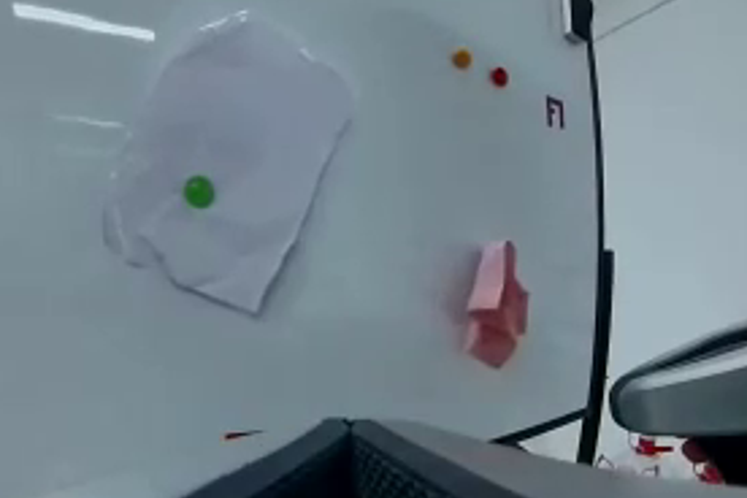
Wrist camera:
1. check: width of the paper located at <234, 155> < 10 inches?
yes
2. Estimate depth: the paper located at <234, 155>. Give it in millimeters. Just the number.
438
